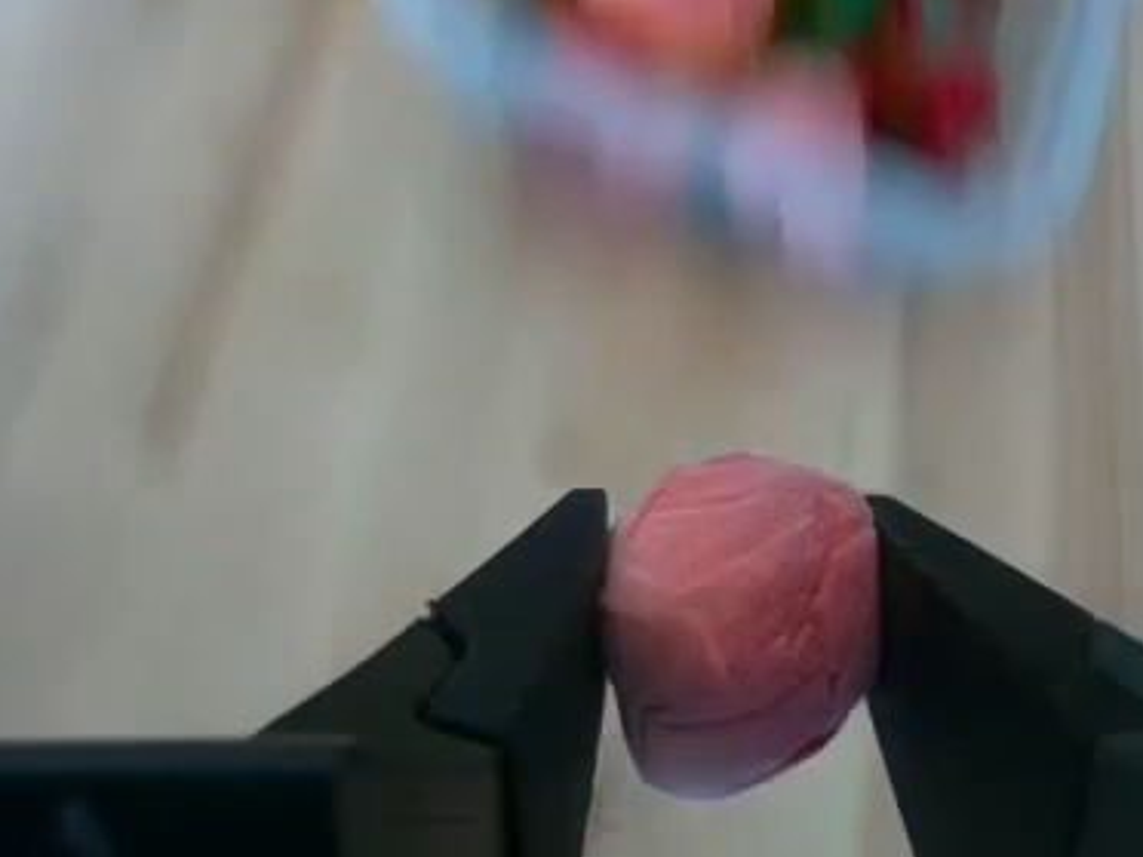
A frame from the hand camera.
the pink ball seen at [738, 600]_width: 0.025 m.
the pink ball seen at [738, 600] camera distance: 0.085 m.
